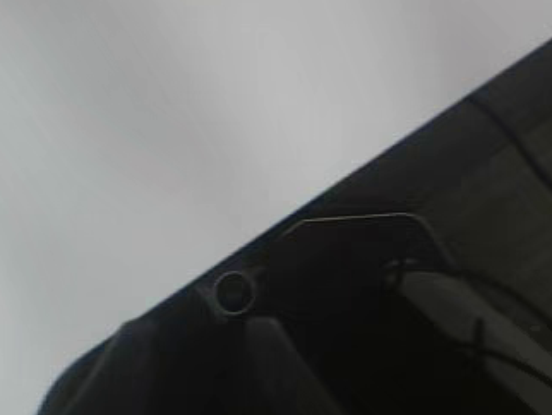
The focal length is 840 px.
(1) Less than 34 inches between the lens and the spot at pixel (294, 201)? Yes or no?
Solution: yes
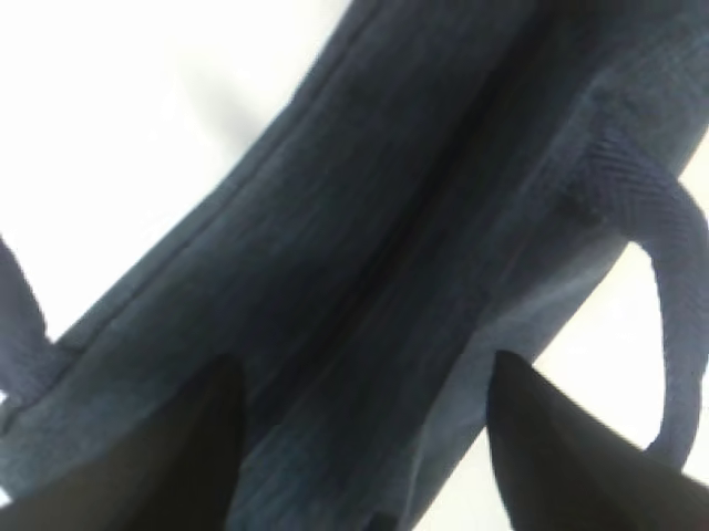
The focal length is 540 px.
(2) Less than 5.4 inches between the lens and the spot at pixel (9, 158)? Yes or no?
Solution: no
